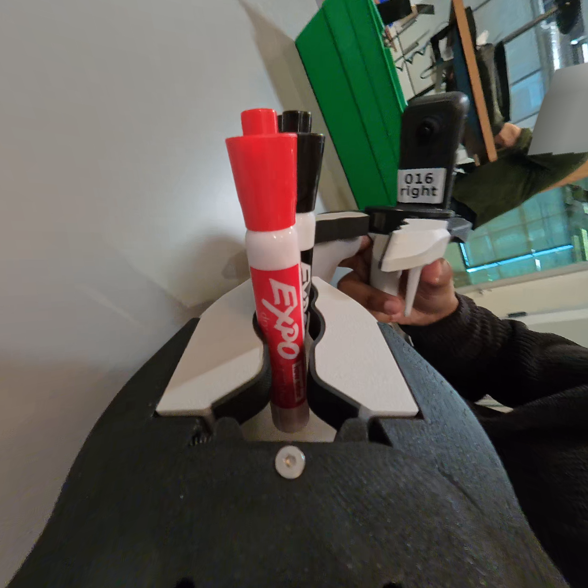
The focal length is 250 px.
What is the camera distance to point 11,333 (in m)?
0.082

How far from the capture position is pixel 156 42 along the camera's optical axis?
0.157 m

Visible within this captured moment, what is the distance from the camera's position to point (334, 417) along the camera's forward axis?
0.237ft

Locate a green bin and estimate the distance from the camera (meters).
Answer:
(350, 95), 0.352 meters

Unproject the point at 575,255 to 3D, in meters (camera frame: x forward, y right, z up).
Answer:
(3.895, 4.450, 0.607)

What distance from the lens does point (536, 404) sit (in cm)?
25.8

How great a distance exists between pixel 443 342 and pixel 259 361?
318 millimetres

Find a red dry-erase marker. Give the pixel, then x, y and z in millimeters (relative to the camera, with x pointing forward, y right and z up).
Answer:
(270, 254), at (68, -6, 11)

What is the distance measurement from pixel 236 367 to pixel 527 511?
274 millimetres

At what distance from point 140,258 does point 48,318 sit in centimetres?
4.3

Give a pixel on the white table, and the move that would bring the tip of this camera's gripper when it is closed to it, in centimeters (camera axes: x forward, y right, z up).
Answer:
(95, 159), offset (-3.1, -9.0, 5.3)

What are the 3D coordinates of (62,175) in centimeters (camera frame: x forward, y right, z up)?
(10.2, -9.6, 4.9)

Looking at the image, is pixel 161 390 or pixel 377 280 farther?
pixel 377 280

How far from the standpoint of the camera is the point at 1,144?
0.090 meters

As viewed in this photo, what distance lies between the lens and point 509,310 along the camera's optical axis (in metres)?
3.033

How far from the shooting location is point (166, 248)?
0.131 m

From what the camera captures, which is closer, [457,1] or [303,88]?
[303,88]

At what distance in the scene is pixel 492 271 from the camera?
14.427 ft

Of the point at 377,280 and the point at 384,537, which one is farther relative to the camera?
the point at 377,280

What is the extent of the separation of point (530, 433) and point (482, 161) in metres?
1.728
